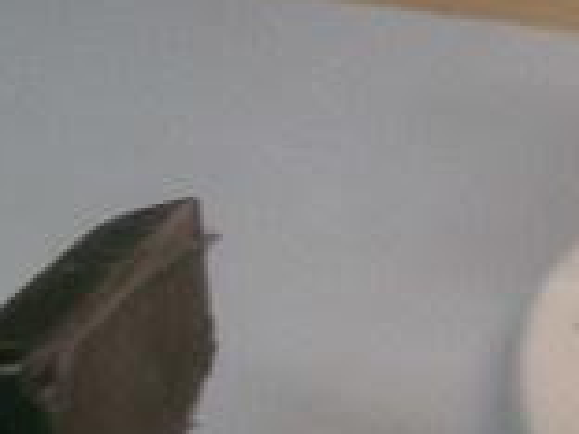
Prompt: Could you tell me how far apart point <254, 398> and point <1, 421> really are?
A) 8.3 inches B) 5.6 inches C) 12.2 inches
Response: B)

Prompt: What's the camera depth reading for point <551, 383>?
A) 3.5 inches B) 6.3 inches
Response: B)

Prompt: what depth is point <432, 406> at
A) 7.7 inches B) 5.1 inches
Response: A)

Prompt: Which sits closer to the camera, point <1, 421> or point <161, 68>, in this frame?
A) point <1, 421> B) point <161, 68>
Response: A)

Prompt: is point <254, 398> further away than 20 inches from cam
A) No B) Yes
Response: A)

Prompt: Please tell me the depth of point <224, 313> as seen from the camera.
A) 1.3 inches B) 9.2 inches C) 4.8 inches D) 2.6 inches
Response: B)

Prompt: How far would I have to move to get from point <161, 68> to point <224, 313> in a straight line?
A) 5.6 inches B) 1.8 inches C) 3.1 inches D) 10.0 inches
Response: A)

